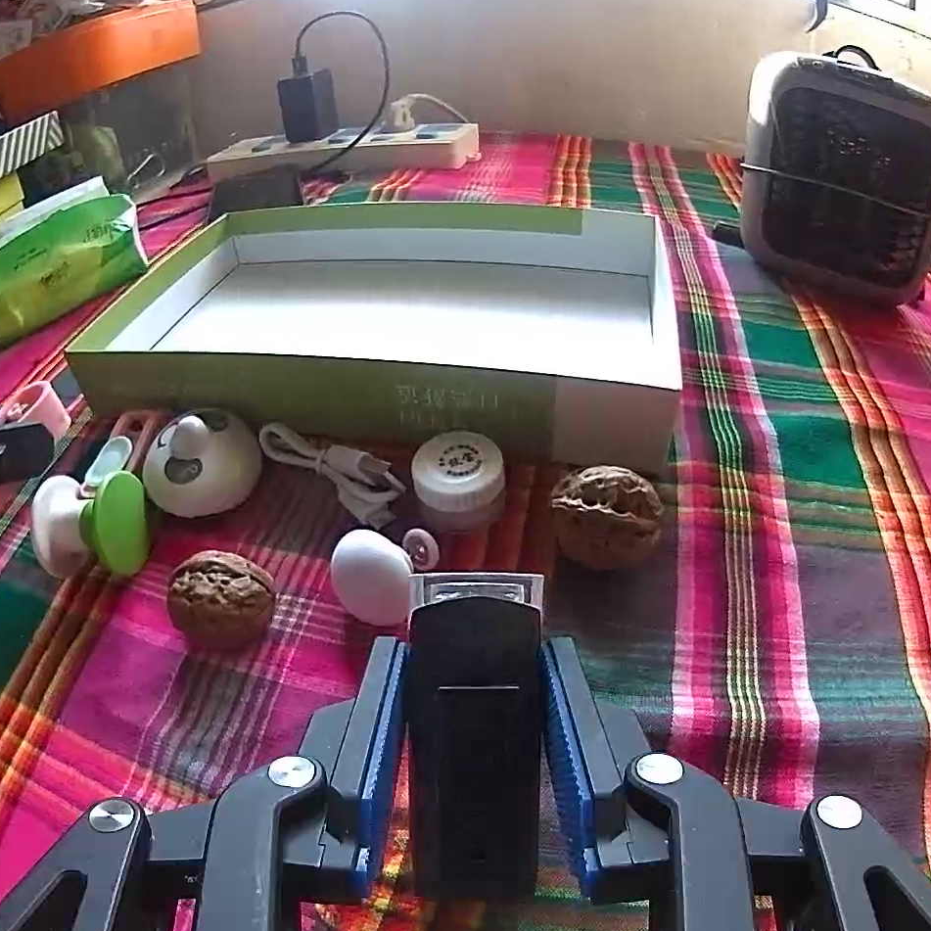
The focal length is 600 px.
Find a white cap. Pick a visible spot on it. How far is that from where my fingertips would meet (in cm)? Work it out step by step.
Where the fingertips would meet: pixel (471, 670), depth ~ 12.9 cm
White cap: pixel (459, 475), depth ~ 17.2 cm
Forward = object depth - fingertip depth = 17.2 - 12.9 = 4.3 cm
Right of the fingertips ~ -0.3 cm
Down from the fingertips ~ -4.5 cm
Straight-line distance = sqrt(forward**2 + right**2 + down**2) = sqrt(4.3**2 + (-0.3)**2 + (-4.5)**2) = 6.2 cm
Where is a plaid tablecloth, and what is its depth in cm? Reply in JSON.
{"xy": [912, 534], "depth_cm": 16.8}
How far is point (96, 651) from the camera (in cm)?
15.6
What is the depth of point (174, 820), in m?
0.069
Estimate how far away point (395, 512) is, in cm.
18.7
